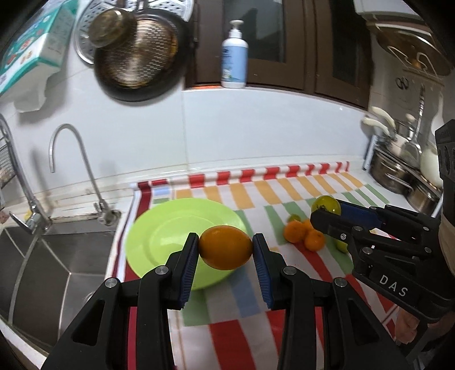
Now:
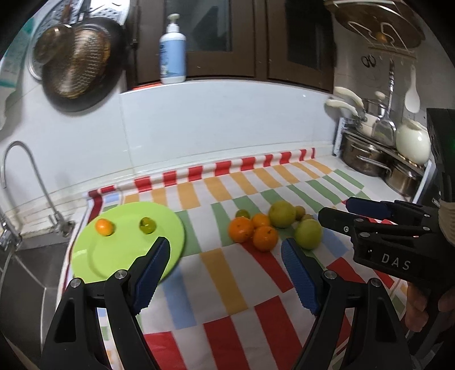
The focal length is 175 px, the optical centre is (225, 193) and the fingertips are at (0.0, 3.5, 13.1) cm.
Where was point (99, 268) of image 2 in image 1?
[155, 258]
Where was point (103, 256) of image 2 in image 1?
[160, 247]
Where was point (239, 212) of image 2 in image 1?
[291, 216]
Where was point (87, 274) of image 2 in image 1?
[143, 263]
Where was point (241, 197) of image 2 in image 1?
[290, 202]
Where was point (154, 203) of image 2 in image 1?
[210, 200]
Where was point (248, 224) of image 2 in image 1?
[302, 228]
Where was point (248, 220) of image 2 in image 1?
[301, 223]
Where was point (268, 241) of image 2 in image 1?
[317, 243]
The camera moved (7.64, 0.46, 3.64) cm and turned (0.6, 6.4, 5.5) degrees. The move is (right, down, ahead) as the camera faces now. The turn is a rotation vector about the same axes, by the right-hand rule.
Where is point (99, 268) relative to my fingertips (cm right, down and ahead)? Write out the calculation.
In image 1: (155, 258)
Lens distortion: too large to triangulate
Estimated depth ≈ 20.9 cm
Right of the camera ≈ -20.4 cm
Down from the camera ≈ 12.1 cm
Offset = (right, down, depth) − fingertips = (-20.4, 12.1, 20.9) − (0.0, 3.5, 13.1) = (-20.4, 8.6, 7.8) cm
Would the fingertips close on that exact spot? no
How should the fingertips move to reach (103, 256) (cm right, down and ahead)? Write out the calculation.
In image 1: (160, 247)
Lens distortion: too large to triangulate
Estimated depth ≈ 23.3 cm
Right of the camera ≈ -21.1 cm
Down from the camera ≈ 10.8 cm
Offset = (right, down, depth) − fingertips = (-21.1, 10.8, 23.3) − (0.0, 3.5, 13.1) = (-21.1, 7.3, 10.2) cm
Would the fingertips close on that exact spot? no
